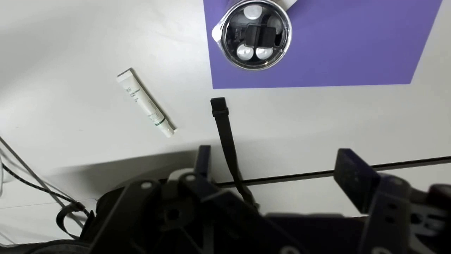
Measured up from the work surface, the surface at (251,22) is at 0.087m.
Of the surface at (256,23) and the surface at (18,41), the surface at (18,41) is lower.
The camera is 0.405m above the work surface.
